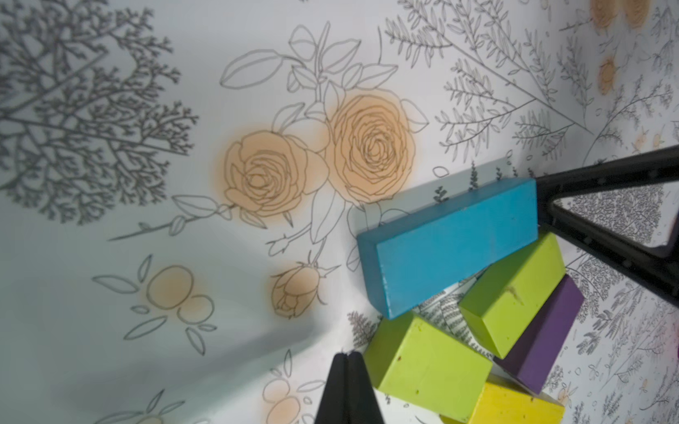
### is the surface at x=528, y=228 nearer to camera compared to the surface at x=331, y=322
Nope.

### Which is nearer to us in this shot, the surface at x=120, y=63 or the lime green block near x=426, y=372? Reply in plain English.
I'd say the surface at x=120, y=63.

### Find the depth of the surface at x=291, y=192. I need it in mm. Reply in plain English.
About 95 millimeters.

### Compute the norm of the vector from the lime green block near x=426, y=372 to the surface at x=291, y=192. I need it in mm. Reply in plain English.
My estimate is 87 millimeters.

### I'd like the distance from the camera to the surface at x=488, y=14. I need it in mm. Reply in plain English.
Its depth is about 122 millimeters.

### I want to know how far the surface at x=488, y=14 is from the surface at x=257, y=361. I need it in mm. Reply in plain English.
Looks like 164 millimeters.

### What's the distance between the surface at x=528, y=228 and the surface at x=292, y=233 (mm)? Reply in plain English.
Close to 110 millimeters.

